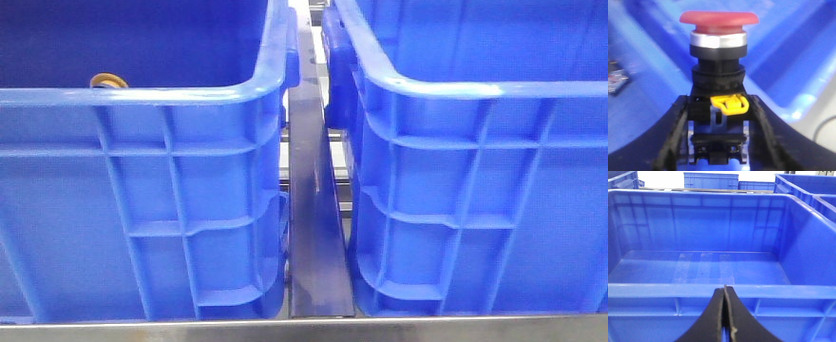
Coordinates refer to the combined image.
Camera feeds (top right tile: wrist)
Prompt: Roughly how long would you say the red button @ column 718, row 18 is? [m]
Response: ~0.037 m

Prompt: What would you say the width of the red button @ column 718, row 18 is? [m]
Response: ~0.010 m

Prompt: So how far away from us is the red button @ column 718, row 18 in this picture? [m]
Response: ~0.095 m

